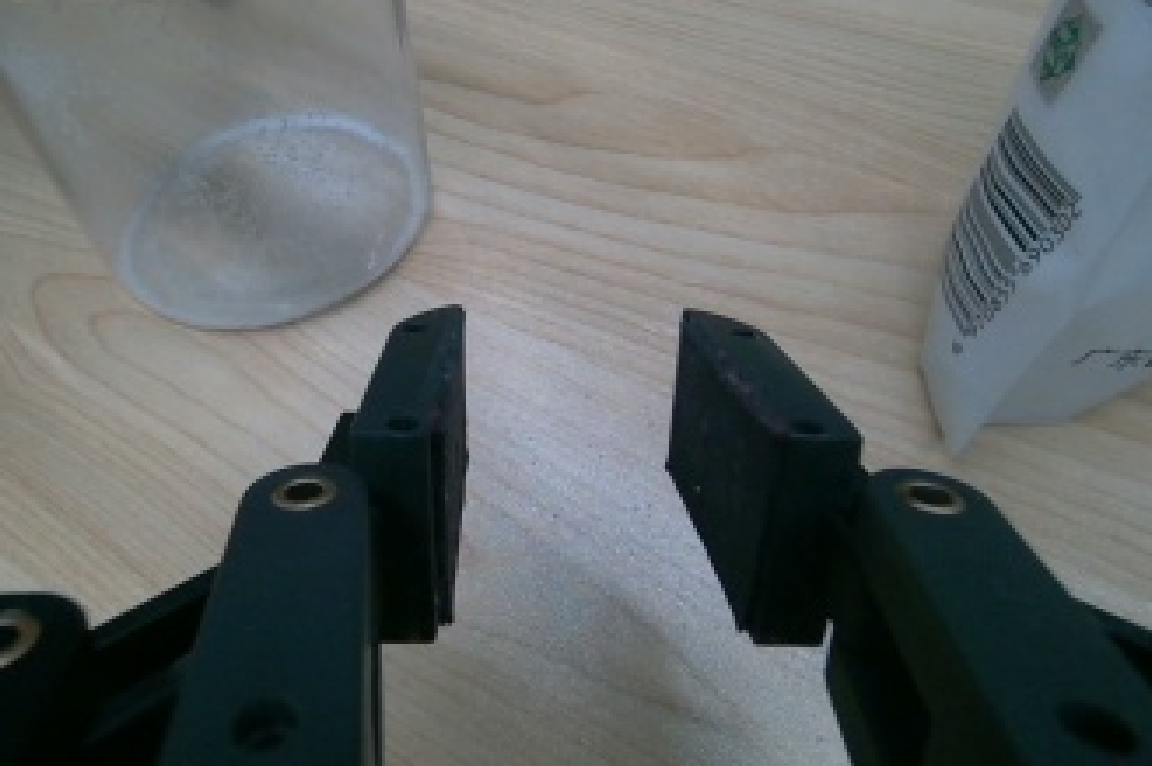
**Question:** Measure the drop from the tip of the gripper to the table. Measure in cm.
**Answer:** I'd estimate 3.1 cm.

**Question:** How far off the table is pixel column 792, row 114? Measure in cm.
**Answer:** It's 0.0 cm up.

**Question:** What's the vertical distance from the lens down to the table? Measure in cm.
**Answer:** It's 12.3 cm up.

